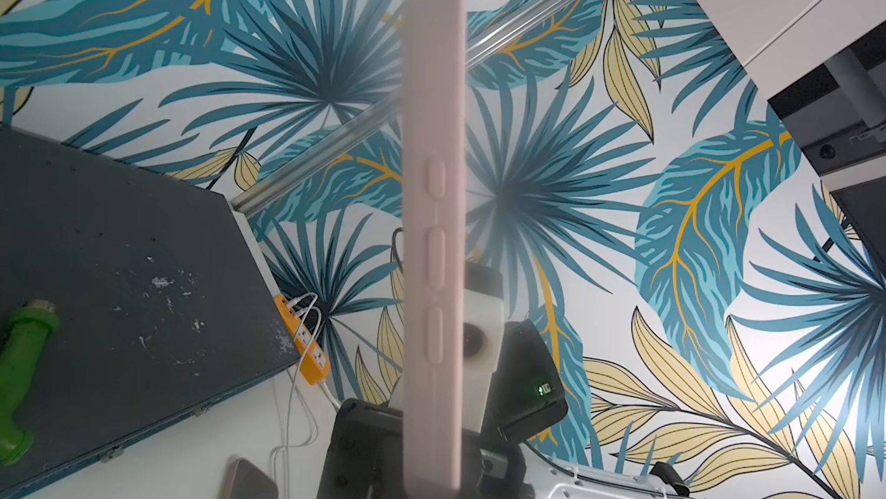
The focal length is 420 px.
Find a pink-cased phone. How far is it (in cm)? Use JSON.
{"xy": [435, 361], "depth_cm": 7.8}
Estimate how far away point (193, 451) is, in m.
0.45
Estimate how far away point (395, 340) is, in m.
0.82
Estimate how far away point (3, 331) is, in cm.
29.6
